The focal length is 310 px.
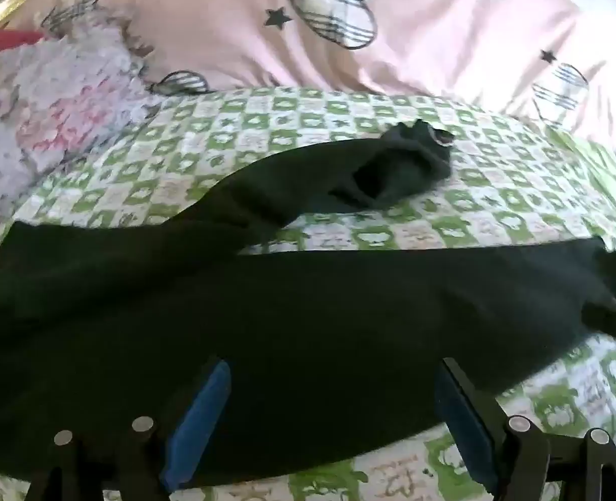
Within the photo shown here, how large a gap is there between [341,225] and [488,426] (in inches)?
9.23

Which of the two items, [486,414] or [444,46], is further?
[444,46]

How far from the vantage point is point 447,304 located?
0.199 metres

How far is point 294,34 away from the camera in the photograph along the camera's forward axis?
42.6 centimetres

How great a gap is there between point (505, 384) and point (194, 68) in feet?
1.970

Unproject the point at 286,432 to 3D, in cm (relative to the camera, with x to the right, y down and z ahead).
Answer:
(-1.3, 9.7, 14.7)

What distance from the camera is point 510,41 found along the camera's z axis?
1.434ft

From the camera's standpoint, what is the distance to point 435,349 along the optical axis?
0.578 feet

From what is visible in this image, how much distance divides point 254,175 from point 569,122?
0.767 meters

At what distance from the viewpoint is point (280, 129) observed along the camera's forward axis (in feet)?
1.324

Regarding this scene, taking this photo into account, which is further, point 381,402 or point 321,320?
point 321,320

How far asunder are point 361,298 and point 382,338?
32 millimetres

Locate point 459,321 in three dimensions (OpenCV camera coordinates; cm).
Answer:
(10.2, 4.7, 18.8)

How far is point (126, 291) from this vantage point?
7.85 inches

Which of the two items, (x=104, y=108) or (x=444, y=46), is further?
(x=444, y=46)

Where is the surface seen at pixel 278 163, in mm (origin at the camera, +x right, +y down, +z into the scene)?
(-27, -76, 263)

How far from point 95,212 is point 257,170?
200mm

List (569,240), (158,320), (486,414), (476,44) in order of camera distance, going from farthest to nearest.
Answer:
(476,44) > (569,240) > (158,320) > (486,414)

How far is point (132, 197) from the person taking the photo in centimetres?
30.6

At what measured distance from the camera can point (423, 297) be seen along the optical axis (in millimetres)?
204

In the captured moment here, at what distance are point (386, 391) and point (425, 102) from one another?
0.521 m

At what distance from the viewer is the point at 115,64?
0.382 meters

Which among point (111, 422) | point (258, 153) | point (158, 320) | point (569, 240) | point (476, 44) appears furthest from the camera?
point (476, 44)
